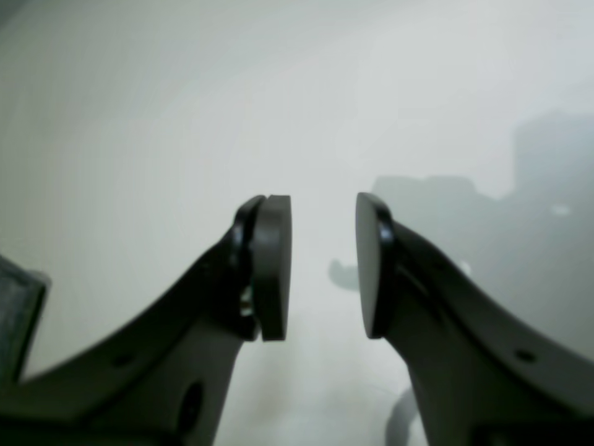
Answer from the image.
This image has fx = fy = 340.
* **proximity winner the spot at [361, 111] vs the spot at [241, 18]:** the spot at [361, 111]
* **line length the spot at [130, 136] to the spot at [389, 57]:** 21 centimetres
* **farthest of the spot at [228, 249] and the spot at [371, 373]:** the spot at [371, 373]
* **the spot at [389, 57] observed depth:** 21 centimetres
